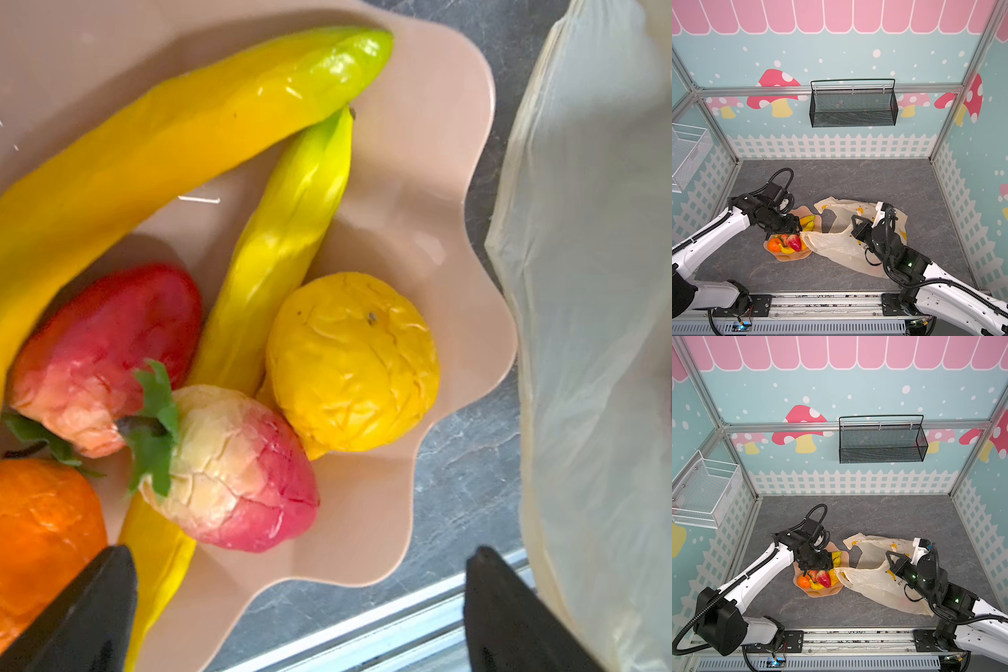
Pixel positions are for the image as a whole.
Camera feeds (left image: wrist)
**Question:** Determine the physical width of the yellow-orange fruit located at (352, 357). Answer in cm.
**Answer:** 6.1 centimeters

